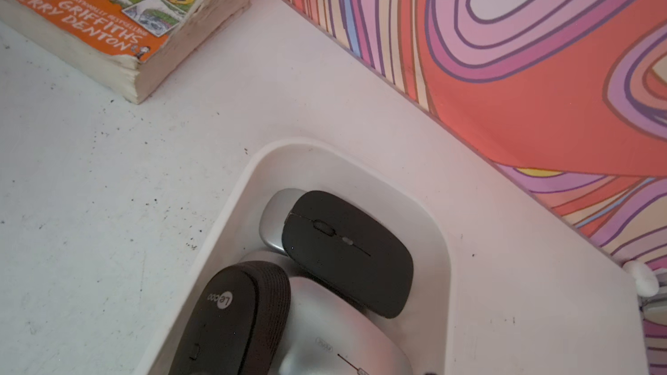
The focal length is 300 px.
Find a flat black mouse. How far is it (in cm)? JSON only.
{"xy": [346, 251], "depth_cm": 20.9}
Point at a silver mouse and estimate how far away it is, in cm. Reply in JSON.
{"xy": [342, 372], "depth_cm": 18.4}
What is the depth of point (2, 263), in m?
0.178
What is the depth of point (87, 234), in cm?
19.9
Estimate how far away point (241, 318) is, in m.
0.152
